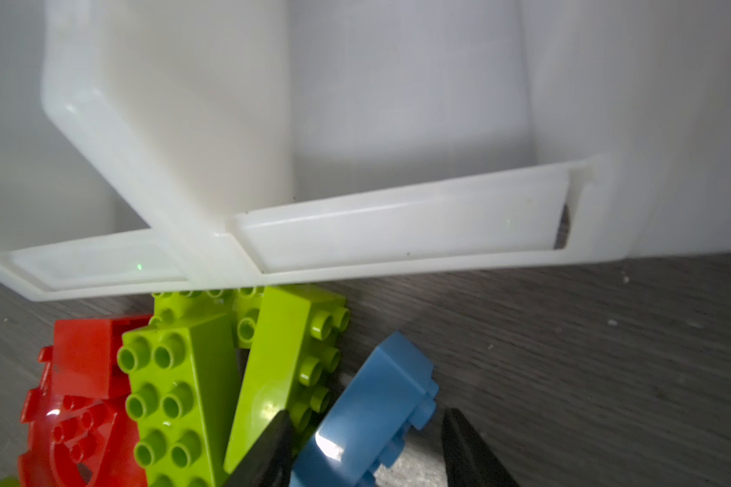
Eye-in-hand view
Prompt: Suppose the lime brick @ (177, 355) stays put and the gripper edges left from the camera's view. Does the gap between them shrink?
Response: yes

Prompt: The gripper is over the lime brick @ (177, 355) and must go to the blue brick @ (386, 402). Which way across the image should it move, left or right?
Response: right

